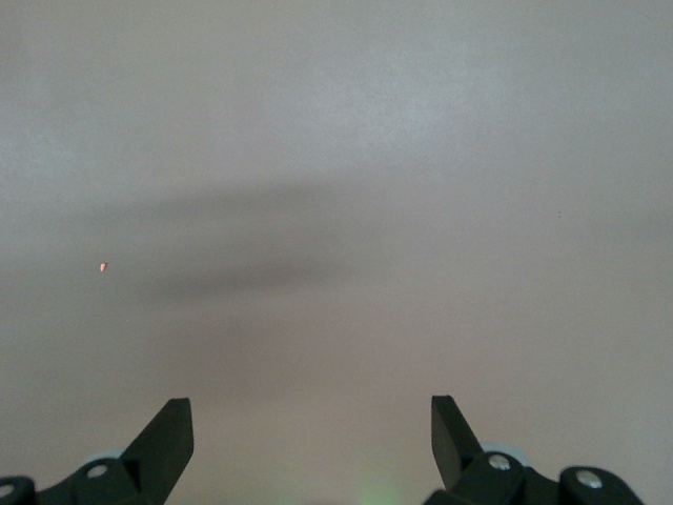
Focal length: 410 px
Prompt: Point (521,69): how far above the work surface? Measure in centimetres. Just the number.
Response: 0.0

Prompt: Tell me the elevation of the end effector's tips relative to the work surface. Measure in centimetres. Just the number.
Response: 41.7

